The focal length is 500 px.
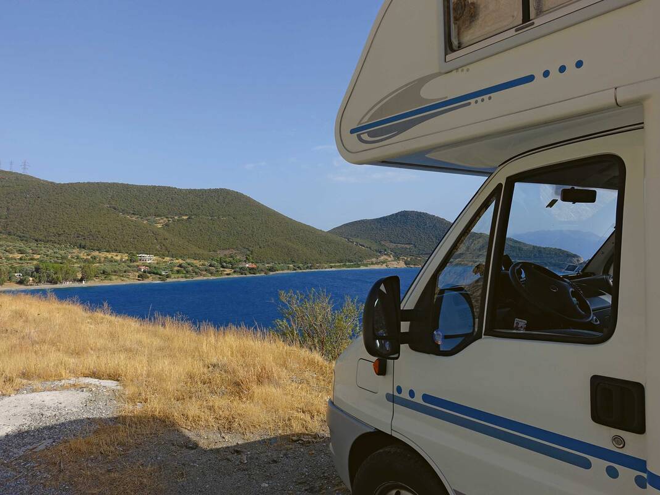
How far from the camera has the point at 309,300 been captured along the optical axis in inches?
444

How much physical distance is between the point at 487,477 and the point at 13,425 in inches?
212

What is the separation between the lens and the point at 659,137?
1.31 metres

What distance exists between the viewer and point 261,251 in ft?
211

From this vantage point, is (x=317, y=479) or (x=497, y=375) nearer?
(x=497, y=375)

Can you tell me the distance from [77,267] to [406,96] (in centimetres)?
4632

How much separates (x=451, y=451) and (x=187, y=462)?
3.36 m

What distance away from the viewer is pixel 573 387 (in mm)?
1567

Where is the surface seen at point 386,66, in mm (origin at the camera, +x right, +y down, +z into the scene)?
(269, -853, 2368)

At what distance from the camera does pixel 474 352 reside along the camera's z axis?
6.37 feet

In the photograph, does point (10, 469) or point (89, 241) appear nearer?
point (10, 469)

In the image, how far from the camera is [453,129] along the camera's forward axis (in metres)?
1.94

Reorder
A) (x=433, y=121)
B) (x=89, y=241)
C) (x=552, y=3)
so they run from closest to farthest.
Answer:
(x=552, y=3) < (x=433, y=121) < (x=89, y=241)

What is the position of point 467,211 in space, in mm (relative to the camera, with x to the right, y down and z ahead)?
(590, -155, 2150)

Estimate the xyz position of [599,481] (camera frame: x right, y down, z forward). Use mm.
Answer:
(815, 707, 1508)

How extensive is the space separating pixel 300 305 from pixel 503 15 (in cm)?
978

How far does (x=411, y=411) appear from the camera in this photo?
7.44ft

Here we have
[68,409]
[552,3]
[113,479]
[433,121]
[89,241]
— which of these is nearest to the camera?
[552,3]

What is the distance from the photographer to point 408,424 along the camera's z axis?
227cm

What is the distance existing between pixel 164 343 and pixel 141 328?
2.39m

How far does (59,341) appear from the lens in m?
9.62

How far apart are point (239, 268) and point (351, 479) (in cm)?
5421

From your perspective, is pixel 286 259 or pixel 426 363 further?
pixel 286 259
